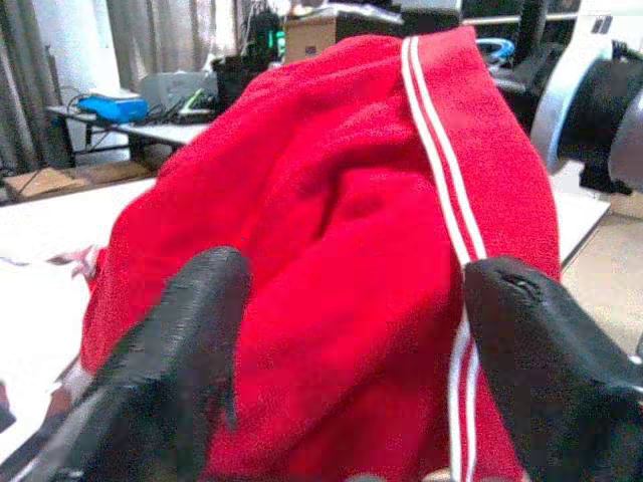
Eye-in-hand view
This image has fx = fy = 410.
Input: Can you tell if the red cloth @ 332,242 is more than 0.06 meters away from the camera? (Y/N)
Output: Y
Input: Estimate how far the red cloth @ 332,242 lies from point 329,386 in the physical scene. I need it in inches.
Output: About 1.9 inches, straight-line.
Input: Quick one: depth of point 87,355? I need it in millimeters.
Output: 216 millimeters or so.
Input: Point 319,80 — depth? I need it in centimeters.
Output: Looks like 20.5 centimeters.
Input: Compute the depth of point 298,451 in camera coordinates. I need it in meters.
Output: 0.134 meters from the camera.
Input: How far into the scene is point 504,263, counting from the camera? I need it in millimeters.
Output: About 88 millimeters from the camera.
